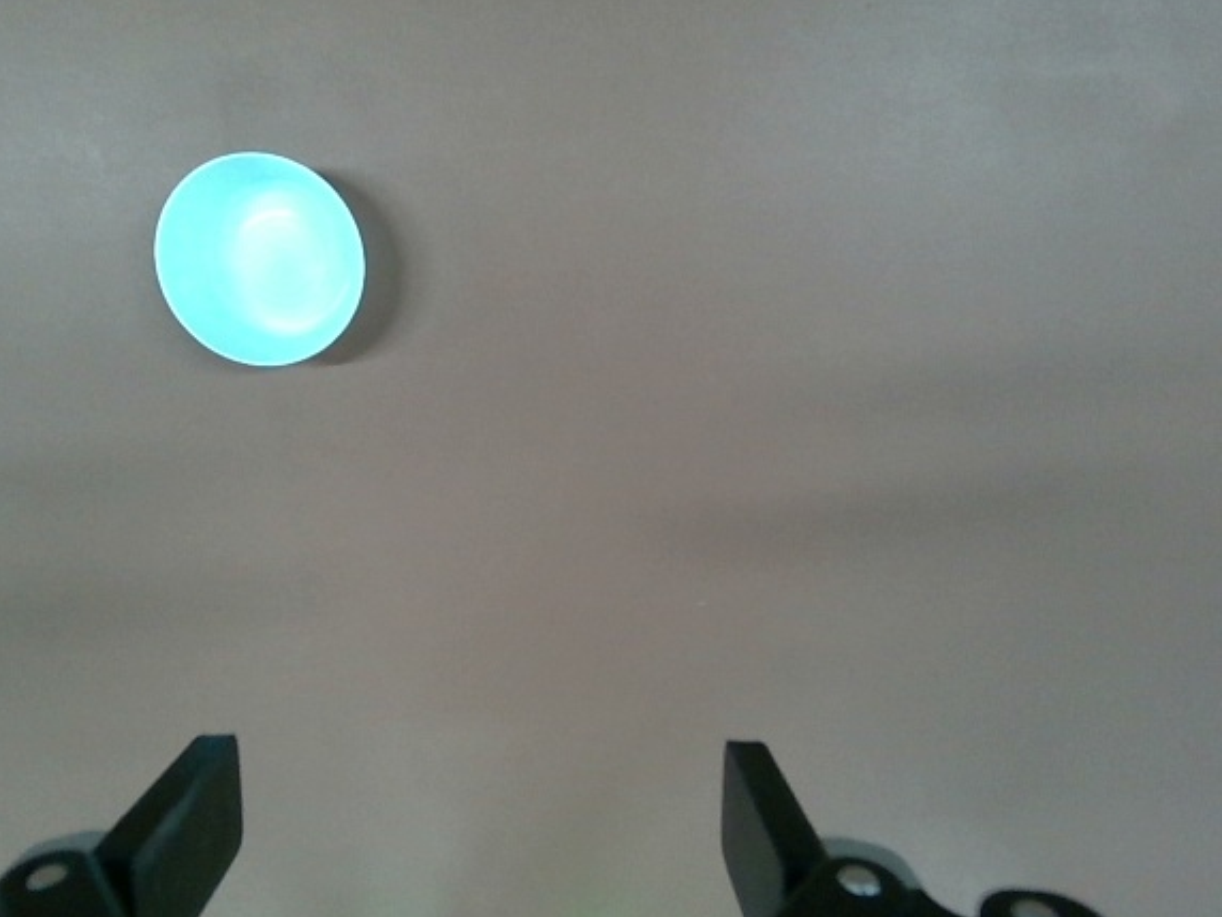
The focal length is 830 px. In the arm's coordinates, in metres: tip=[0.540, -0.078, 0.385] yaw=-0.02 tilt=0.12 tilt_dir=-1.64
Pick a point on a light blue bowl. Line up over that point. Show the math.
Light blue bowl: pixel (255, 236)
Where the gripper would land: (524, 409)
Gap right in the picture ≈ -0.163 m
Gap up in the picture ≈ 0.111 m
Picture right, in the arm's axes = (cos(yaw), sin(yaw)) = (cos(-0.02), sin(-0.02)) = (1.000, -0.020)
Picture up, in the arm's axes = (-sin(yaw), cos(yaw)) = (0.020, 1.000)
Move = gap right * picture right + gap up * picture up = -0.163 * (1.000, -0.020) + 0.111 * (0.020, 1.000) = (-0.161, 0.114) m
Target = tip + move = (0.540, -0.078) + (-0.161, 0.114) = (0.379, 0.036) m
Distance to move = sqrt((-0.161)^2 + 0.114^2) = 0.197 m
Already lined up (within 0.02 m)? 0.197 >= 0.02, so no
